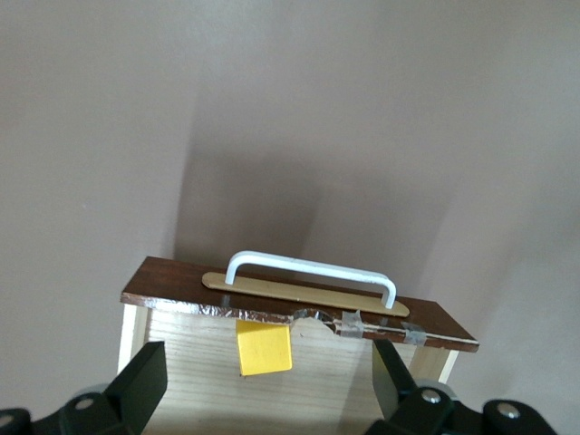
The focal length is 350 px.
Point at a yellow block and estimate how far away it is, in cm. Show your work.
Position in the image: (265, 349)
Edge pixels: (238, 348), (290, 344)
Apparent size = √((290 - 238)² + (348 - 344)²) = 52 px
Actual size ≈ 4.7 cm
Distance from the camera = focal length · actual size / apparent size = 350 · 4.7 / 52 = 31.6 cm
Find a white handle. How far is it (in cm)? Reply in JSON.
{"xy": [245, 257], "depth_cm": 31.5}
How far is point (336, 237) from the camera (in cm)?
47.9
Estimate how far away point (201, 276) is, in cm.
32.8
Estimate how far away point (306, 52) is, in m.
0.394
